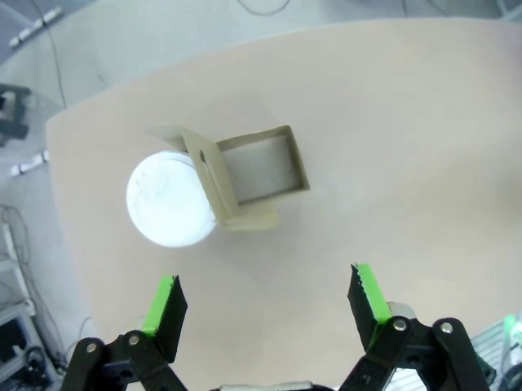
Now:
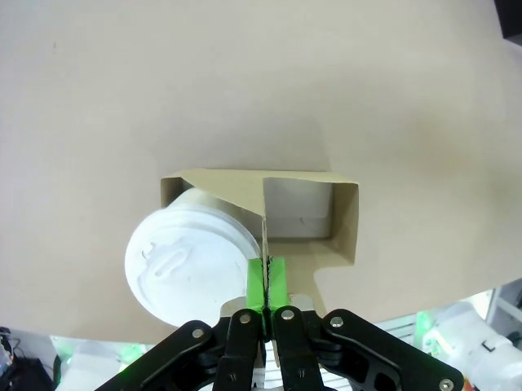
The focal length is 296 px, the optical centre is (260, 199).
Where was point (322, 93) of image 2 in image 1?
[447, 174]
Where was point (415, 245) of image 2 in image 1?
[512, 261]
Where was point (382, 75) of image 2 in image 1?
[478, 148]
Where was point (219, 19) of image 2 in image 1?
[370, 129]
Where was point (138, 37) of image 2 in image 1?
[309, 152]
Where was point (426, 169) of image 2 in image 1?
[512, 207]
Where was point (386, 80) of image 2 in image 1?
[481, 151]
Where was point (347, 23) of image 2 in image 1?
[451, 113]
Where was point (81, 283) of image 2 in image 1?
[282, 357]
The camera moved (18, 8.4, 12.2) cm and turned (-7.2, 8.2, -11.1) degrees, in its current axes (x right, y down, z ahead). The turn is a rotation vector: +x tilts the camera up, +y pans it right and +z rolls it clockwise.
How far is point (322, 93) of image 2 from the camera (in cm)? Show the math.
In image 1: (447, 174)
Lens distortion: too large to triangulate
Depth by eye ≈ 33.5 cm
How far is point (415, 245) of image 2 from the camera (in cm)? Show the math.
In image 1: (512, 261)
Lens distortion: too large to triangulate
Depth by eye ≈ 38.1 cm
